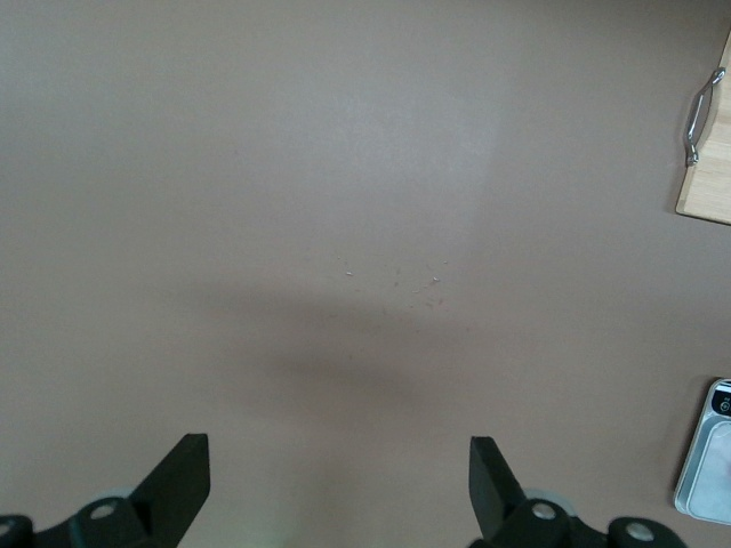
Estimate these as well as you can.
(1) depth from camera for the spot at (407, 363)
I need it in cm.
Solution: Around 60.2 centimeters.
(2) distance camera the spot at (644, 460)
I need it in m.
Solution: About 0.627 meters.
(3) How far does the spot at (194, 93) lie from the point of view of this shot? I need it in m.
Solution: 0.544 meters or so.
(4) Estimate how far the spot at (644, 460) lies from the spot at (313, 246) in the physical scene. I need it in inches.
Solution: Somewhere around 22.0 inches.
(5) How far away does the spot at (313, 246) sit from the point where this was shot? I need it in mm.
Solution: Its depth is about 576 millimeters.
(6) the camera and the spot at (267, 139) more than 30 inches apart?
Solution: no
